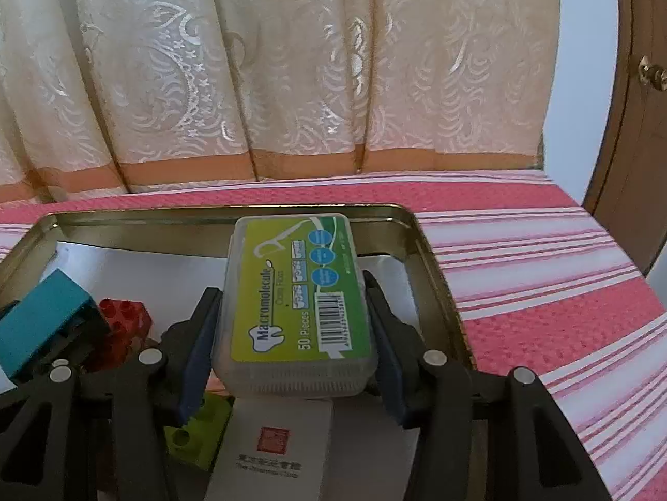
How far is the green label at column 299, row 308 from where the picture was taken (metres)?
0.102 m or so.
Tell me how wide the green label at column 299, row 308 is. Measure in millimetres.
Looks like 43 mm.
